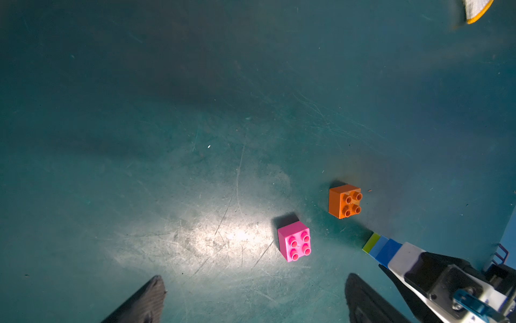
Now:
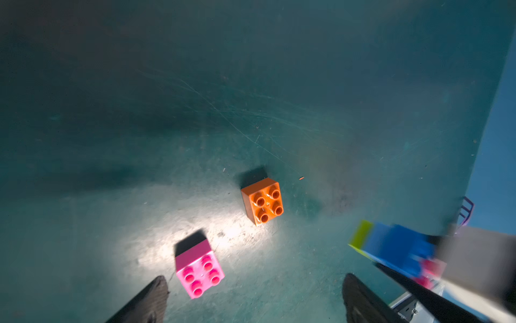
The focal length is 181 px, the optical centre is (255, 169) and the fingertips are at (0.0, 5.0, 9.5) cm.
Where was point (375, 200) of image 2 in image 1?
[418, 225]
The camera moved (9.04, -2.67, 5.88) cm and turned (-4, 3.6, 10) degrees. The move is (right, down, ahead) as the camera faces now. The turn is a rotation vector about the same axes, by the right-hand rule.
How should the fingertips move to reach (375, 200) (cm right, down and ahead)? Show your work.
Match in image 1: (418, 225)
Lens distortion: small
Without the rotation = (418, 225) rotated by (4, -3.6, -10) degrees = (402, 183)
Disparity in x = 402 - 375 = 27 px
Pixels from centre = 402 - 255 = 147 px
Depth = (focal length * move right - pixels from centre * move ahead) / disparity = (181 * 9.04 - 147 * 5.88) / 27 = (1636.24 - 864.36) / 27 = 771.88 / 27 = 28.6 cm
Right of the camera ≈ 19.0 cm
Down from the camera ≈ 4.6 cm
Offset = (right, down, depth) - fingertips = (19.0, 4.6, 28.6) - (0.0, 5.0, 9.5) = (19.0, -0.4, 19.1) cm
Between the fingers? no
